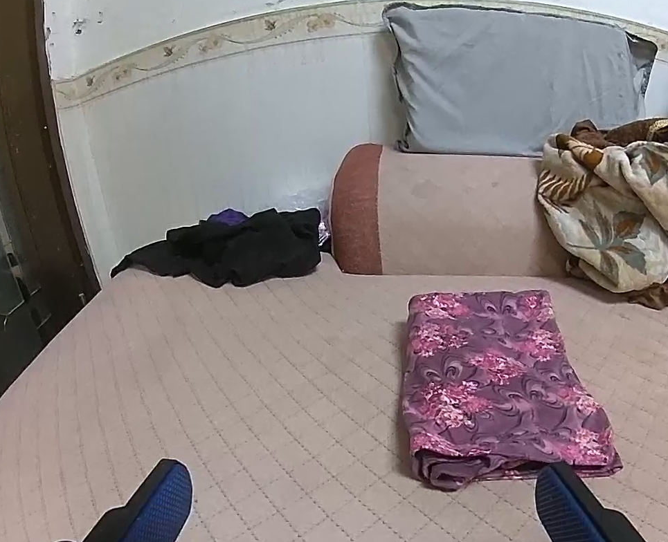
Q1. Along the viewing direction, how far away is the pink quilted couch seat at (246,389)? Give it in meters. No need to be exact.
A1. Somewhere near 0.53m.

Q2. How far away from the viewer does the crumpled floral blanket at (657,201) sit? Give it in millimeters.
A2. 564mm or so.

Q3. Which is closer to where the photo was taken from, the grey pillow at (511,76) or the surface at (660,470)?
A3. The surface at (660,470), I think.

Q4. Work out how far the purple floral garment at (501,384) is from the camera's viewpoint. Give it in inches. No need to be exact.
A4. 17in or so.

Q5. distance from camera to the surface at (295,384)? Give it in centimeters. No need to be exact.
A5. About 54cm from the camera.

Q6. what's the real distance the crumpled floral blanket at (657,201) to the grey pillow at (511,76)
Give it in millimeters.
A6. Approximately 438mm.

